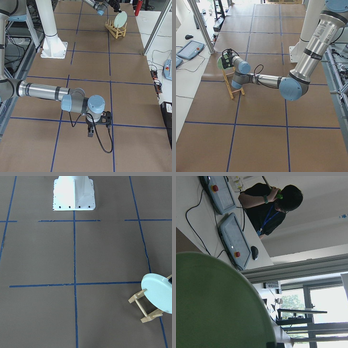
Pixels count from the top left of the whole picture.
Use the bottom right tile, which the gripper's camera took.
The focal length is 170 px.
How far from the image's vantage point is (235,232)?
0.966 meters

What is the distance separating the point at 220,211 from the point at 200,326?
0.729m

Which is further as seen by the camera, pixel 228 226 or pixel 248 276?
pixel 228 226

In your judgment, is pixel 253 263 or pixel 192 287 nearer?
pixel 192 287

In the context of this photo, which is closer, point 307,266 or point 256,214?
point 307,266

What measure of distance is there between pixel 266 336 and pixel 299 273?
1.238 ft

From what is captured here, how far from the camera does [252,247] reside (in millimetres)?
1233

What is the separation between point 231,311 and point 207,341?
50mm

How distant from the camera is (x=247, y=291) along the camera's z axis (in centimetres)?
19.3

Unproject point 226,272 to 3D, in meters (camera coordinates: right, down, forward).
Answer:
(-0.042, 0.013, 0.200)

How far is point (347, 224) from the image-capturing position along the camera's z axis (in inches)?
93.82

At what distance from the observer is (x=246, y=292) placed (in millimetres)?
194

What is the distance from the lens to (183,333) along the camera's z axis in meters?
0.213

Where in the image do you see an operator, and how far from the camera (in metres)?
[267, 208], 1.538 metres

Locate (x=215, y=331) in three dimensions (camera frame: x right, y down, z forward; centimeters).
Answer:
(-5.9, 8.7, 20.9)

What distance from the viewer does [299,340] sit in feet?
4.952

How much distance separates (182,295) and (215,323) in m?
0.057

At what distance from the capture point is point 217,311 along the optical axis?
21.0 cm
